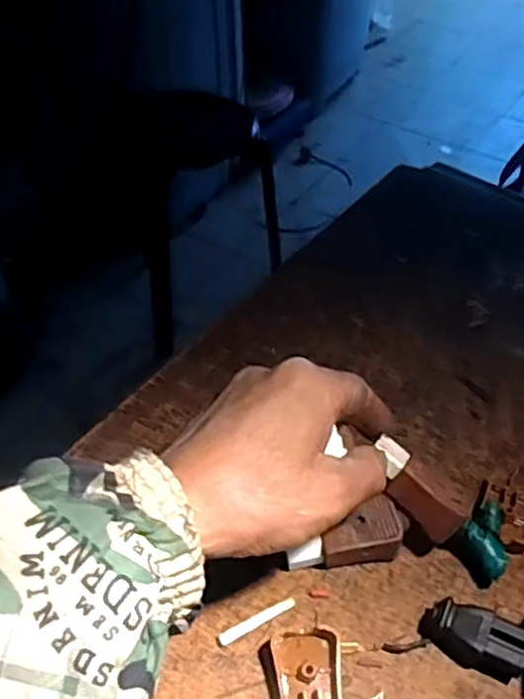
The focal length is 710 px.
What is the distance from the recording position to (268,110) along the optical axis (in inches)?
87.71

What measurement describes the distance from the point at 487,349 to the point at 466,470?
0.338 feet

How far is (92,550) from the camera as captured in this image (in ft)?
0.766

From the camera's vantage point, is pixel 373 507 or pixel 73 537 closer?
pixel 73 537

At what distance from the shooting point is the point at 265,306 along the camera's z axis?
47.9cm

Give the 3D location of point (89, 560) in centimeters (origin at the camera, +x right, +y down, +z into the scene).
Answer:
(-5.7, 7.0, 23.2)

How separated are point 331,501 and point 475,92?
2715 mm

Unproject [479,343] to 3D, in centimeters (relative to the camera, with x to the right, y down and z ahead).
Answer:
(14.4, -0.4, 46.3)

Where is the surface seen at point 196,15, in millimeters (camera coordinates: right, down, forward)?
(-142, -733, 1709)

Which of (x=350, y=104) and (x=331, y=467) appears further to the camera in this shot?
(x=350, y=104)

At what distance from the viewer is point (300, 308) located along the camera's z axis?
1.570ft

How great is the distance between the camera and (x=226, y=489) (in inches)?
10.65

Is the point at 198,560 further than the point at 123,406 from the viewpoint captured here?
No

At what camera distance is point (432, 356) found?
1.488 feet

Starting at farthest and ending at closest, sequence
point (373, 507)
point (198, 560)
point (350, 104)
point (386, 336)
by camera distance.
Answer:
point (350, 104), point (386, 336), point (373, 507), point (198, 560)

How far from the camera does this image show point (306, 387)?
300 millimetres

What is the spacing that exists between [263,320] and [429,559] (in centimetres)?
19.4

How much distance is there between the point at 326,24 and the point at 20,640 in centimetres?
245.9

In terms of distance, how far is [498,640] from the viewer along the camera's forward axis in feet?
1.003

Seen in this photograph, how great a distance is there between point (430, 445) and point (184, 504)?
0.633 ft

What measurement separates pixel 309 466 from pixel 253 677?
105 mm

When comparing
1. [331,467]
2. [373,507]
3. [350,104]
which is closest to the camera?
[331,467]

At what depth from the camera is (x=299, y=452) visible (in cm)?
28.7
